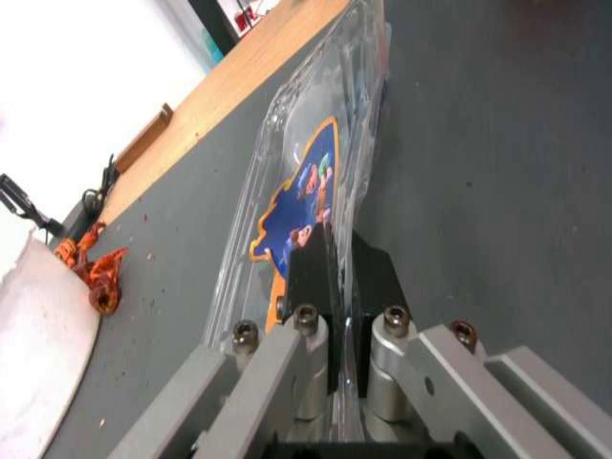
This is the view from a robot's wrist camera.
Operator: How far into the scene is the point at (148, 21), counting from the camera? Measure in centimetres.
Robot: 62.1
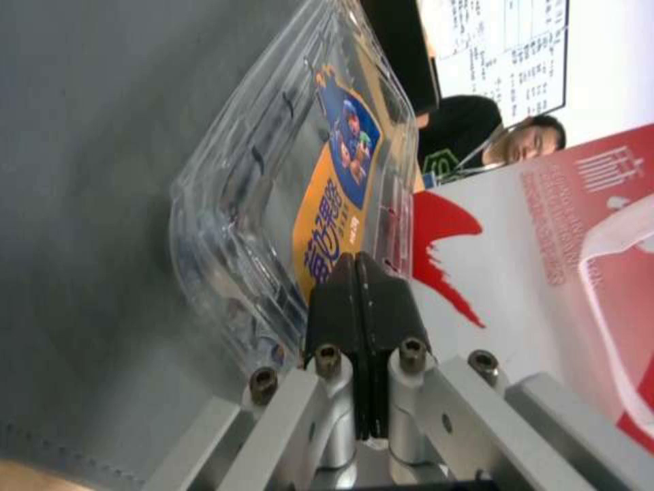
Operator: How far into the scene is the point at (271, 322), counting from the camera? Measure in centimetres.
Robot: 12.8
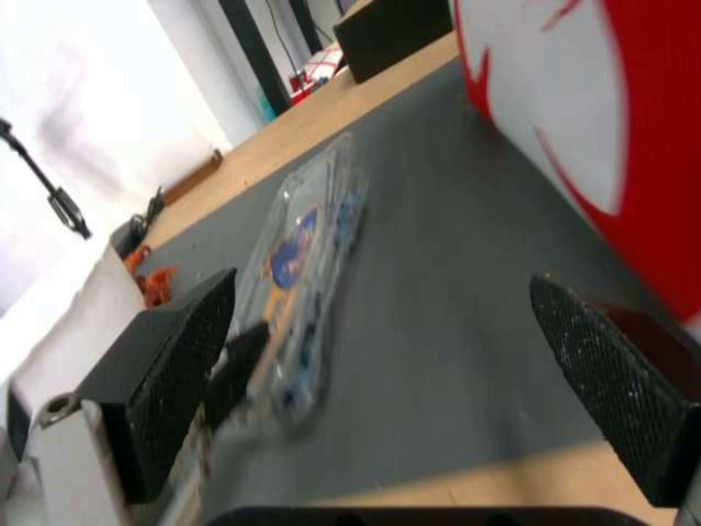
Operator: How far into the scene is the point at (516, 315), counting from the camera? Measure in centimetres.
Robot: 20.3
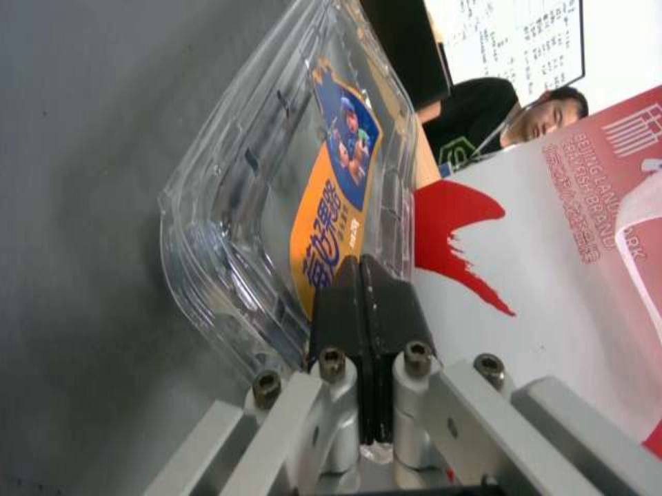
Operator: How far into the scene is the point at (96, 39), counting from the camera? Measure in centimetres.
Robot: 10.3
